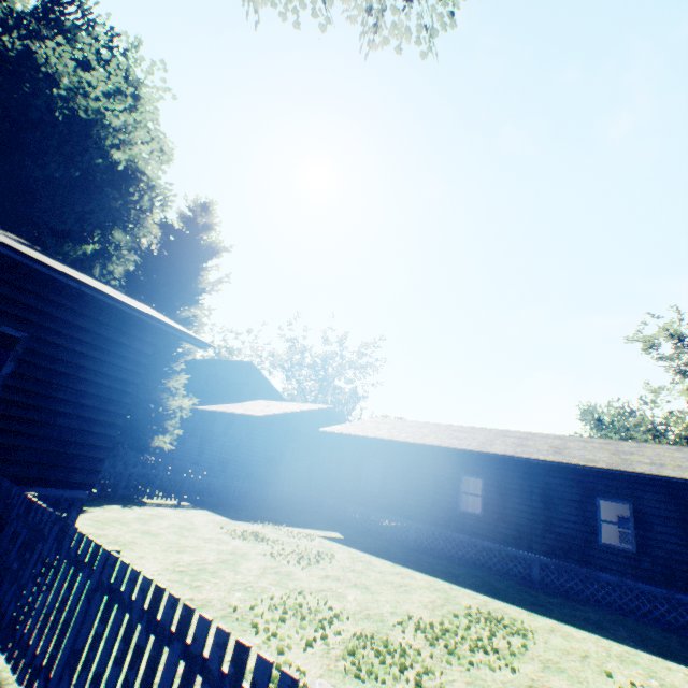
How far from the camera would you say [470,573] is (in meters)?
12.8

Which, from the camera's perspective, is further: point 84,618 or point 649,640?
point 649,640

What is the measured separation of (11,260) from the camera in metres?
5.61

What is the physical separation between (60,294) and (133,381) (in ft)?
7.18

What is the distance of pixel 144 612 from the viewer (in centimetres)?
268

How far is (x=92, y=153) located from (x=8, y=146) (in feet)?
11.6

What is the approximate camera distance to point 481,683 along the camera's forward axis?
5.02m

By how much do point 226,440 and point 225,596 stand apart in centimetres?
1609

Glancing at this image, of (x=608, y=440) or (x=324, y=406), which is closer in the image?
(x=608, y=440)

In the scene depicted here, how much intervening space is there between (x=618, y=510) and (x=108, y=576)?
25597mm

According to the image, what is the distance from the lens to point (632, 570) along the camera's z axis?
11.6m

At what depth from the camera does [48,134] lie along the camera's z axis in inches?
641

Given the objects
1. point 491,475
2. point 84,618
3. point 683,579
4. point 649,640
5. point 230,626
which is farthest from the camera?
point 491,475

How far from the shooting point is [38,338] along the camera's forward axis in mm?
6281

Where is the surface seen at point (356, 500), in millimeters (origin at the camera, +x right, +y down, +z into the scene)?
(641, 8113, 17844)

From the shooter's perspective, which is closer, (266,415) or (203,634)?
(203,634)

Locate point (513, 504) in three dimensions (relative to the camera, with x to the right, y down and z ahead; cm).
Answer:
(698, 662, 1418)

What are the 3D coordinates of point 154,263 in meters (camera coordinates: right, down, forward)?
(-9.31, -3.93, 16.88)

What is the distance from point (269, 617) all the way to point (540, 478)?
41.1 ft

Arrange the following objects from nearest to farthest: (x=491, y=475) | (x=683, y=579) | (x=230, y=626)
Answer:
1. (x=230, y=626)
2. (x=683, y=579)
3. (x=491, y=475)

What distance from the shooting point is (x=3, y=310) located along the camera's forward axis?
5.92 metres

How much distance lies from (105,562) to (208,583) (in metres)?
4.20

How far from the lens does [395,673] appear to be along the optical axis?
15.2 feet
